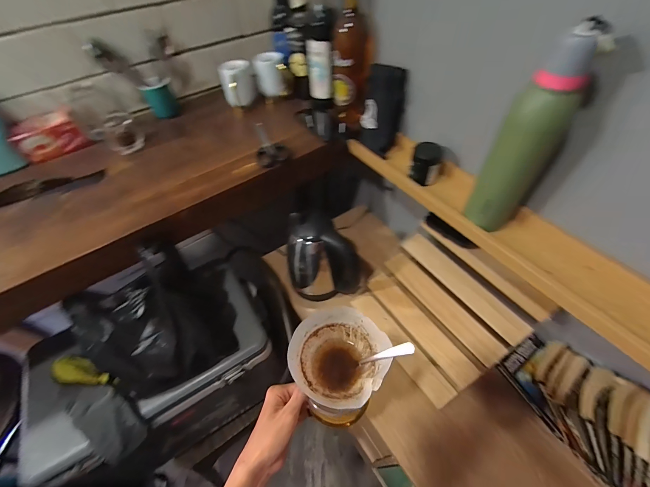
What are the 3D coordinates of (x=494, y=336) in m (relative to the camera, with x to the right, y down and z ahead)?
(0.335, 0.184, 0.567)

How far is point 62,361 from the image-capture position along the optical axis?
596 mm

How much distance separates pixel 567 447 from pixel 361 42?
87.2cm

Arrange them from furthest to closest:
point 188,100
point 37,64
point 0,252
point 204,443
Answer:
point 204,443 → point 188,100 → point 37,64 → point 0,252

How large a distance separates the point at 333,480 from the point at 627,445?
0.993 meters

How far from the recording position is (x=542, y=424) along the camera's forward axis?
558mm

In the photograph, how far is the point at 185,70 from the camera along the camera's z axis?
0.786m

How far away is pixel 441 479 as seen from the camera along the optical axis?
543 mm

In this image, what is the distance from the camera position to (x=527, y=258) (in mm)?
467

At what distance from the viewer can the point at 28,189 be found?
2.030 feet

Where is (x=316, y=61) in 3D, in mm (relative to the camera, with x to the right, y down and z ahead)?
(-21, -426, 669)

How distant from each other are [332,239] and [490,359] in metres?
0.390

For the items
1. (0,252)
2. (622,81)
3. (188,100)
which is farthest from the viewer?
(188,100)

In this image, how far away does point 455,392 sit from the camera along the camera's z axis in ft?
1.924

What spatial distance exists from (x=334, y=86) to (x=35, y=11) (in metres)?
0.645

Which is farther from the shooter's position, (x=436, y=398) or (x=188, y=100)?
(x=188, y=100)

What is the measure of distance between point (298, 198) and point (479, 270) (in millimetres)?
691

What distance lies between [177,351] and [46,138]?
54.2cm

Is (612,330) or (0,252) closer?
(612,330)

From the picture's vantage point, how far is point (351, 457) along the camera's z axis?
113.6 centimetres

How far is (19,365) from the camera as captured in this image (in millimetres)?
670

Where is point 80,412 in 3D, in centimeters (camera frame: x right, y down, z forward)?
(-47.5, 32.9, 55.7)

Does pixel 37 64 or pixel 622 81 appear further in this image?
pixel 37 64
